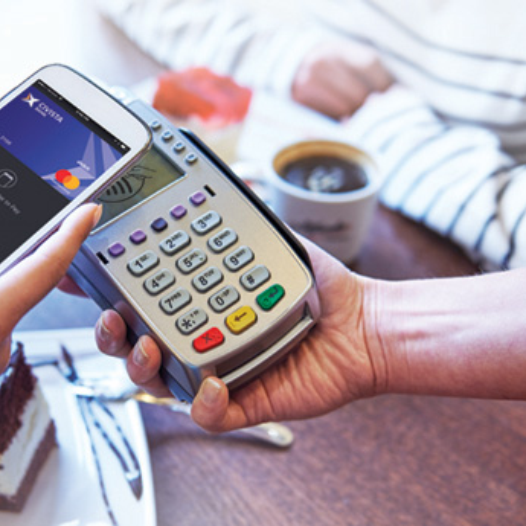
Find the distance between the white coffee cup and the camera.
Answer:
23.8 in
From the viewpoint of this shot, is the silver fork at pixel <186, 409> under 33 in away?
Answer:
Yes
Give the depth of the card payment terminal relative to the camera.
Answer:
20.1 in
